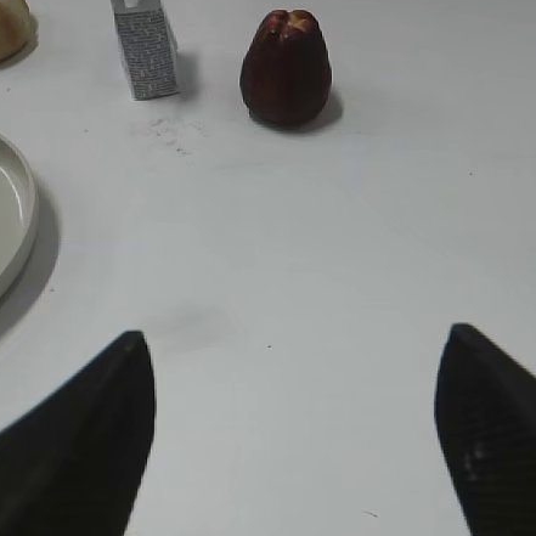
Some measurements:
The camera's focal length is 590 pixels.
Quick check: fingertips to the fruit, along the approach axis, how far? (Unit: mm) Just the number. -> 388
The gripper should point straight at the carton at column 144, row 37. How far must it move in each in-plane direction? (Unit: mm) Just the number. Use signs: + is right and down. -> [-120, -31]
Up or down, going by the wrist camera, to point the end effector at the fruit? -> up
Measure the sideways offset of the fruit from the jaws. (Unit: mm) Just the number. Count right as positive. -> -4
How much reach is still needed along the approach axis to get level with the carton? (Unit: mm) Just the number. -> 426
